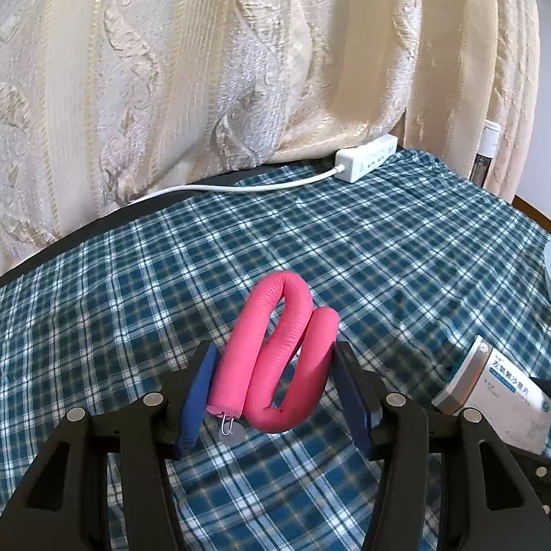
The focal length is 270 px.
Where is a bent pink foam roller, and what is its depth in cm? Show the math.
Location: (251, 367)
Edges: (230, 335), (328, 370)
Size in the image = √((328 - 230)² + (370 - 335)²) = 104 px
True size ≈ 4.5 cm
Depth = focal length × true size / size in the image = 270 × 4.5 / 104 = 11.7 cm
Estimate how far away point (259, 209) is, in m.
0.320
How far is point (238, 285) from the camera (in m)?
0.233
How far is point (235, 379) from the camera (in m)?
0.102
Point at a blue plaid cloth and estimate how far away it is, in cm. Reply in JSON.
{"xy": [423, 263], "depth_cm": 24.4}
